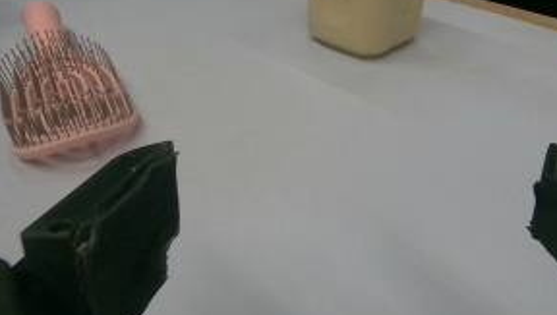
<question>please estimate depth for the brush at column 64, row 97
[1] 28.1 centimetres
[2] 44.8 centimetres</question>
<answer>1</answer>
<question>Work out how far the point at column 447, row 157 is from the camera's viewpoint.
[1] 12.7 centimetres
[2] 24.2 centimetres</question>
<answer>2</answer>
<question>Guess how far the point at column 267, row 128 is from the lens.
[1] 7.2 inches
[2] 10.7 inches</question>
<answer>2</answer>
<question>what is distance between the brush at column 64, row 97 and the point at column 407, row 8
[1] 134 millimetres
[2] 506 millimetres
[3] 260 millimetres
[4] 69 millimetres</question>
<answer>3</answer>
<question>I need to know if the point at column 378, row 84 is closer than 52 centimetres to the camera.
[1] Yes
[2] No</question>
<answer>1</answer>
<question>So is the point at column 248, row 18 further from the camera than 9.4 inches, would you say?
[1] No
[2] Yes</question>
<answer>2</answer>
